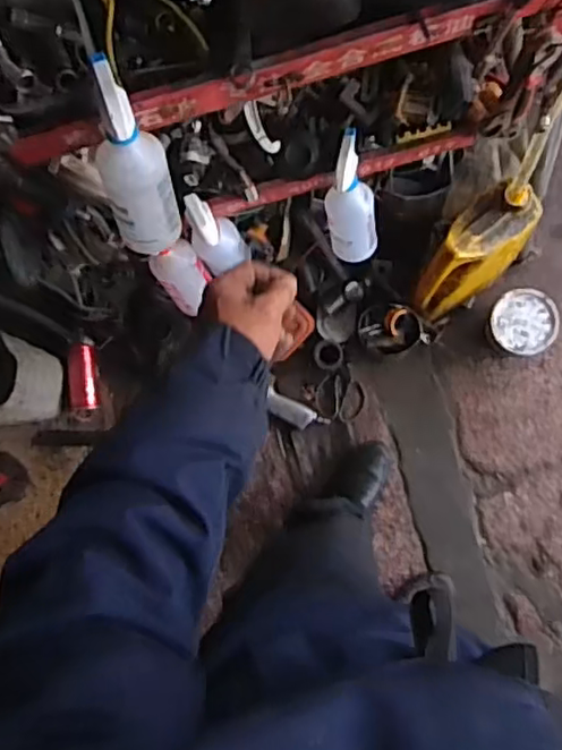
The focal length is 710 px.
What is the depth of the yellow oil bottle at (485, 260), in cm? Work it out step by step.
Opposite edges: (415, 310), (534, 192)
Physical span ≈ 30.3 cm
Span in pixels = √((534 - 415)² + (310 - 192)²) = 168 px
Depth = focal length × physical span / span in pixels = 710 × 30.3 / 168 = 128.1 cm
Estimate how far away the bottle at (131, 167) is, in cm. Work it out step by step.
Opposite edges: (94, 54), (165, 250)
Physical span ≈ 22.0 cm
Span in pixels = √((165 - 94)² + (250 - 54)²) = 208 px
Depth = focal length × physical span / span in pixels = 710 × 22.0 / 208 = 75.1 cm
